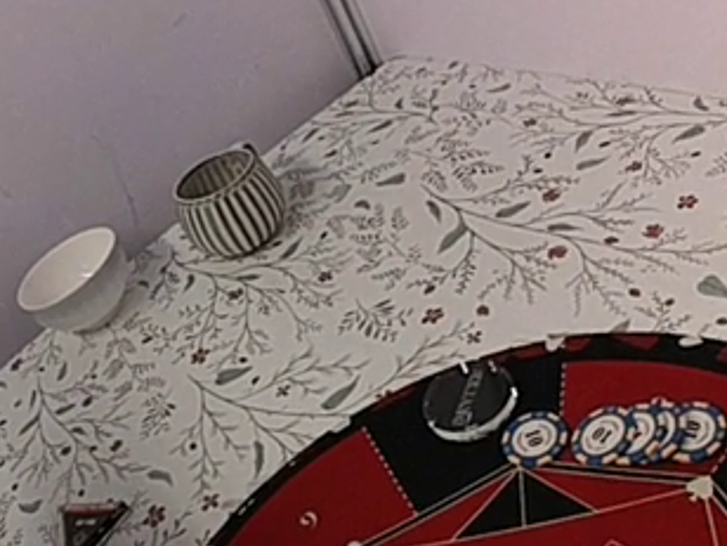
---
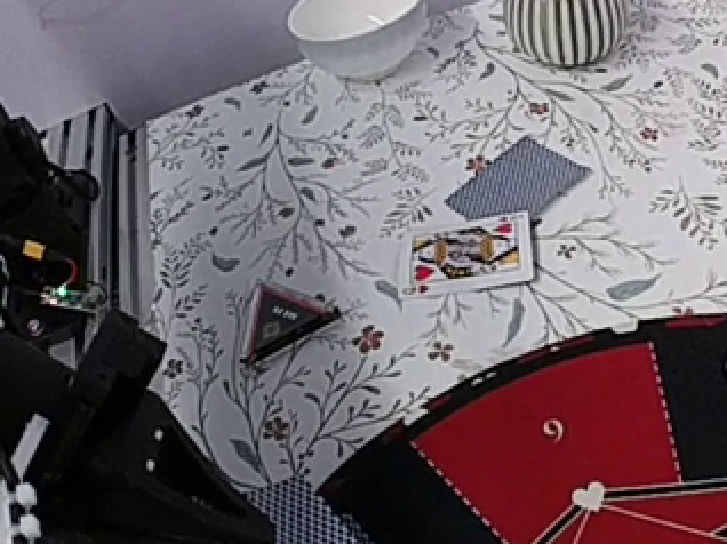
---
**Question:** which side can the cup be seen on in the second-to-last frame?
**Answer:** left

